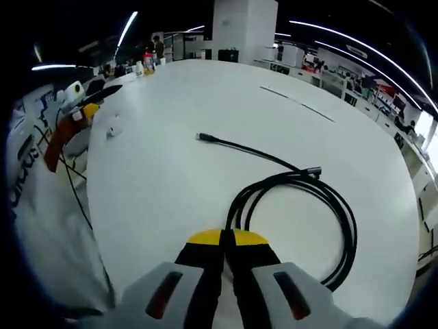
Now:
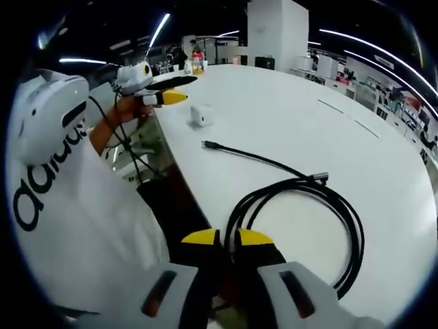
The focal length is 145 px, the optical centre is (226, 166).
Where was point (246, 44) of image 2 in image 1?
[210, 38]
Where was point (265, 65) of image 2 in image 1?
[229, 57]
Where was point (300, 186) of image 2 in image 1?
moved
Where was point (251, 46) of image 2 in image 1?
[216, 40]
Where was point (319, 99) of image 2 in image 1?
[263, 87]
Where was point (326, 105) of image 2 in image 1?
[268, 93]
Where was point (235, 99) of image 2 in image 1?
[161, 100]
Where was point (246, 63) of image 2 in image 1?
[210, 56]
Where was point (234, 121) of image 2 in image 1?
[142, 128]
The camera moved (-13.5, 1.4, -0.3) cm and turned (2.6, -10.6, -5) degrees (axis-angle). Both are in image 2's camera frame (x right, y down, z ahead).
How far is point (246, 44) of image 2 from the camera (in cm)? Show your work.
Same point in image 1: (210, 38)
Lens distortion: too large to triangulate
Depth by eye ≈ 264.4 cm
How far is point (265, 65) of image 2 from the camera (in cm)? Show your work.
Same point in image 1: (229, 57)
Lens distortion: too large to triangulate
Depth by eye ≈ 231.4 cm
